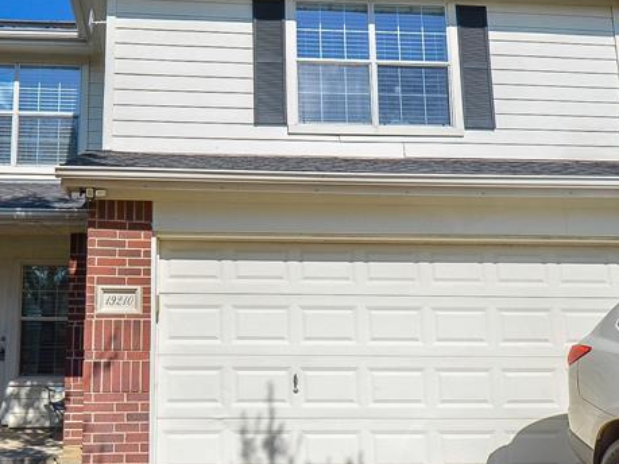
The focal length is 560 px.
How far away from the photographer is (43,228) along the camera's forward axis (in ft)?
20.9

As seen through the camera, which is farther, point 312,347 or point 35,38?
point 35,38

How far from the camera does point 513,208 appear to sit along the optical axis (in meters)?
5.63

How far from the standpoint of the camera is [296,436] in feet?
16.2

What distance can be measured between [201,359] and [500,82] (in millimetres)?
4672

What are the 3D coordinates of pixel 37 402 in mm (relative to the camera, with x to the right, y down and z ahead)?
(-3799, 2377, 7113)

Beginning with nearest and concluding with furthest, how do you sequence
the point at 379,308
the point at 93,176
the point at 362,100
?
the point at 93,176 → the point at 379,308 → the point at 362,100

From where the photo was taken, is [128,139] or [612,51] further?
[612,51]

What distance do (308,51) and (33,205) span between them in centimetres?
356

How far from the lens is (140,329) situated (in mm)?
4560

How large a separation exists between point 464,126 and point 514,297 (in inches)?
83.0

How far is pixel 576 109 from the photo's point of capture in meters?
7.21

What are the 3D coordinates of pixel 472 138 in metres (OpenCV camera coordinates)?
(1.70, -1.00, 6.74)

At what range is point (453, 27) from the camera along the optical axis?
696cm

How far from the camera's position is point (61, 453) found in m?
5.47

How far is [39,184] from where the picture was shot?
737cm

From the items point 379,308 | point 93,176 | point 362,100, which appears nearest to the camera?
point 93,176

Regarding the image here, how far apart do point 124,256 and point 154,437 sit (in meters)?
1.59

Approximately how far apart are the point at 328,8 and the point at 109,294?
413cm

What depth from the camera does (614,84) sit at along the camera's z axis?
292 inches

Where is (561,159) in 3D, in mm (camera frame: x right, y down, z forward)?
(2687, -765, 6964)

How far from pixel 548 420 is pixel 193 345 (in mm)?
3285

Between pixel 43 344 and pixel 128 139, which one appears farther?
pixel 43 344
